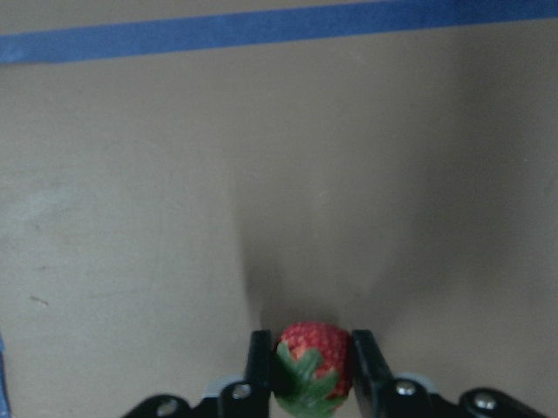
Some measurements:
The spot at (277, 194) is at a depth of 0.147 metres.
The scene depth at the spot at (190, 303) is 0.153 metres.
Seen from the camera, the spot at (510, 116) lies at a depth of 0.148 metres.
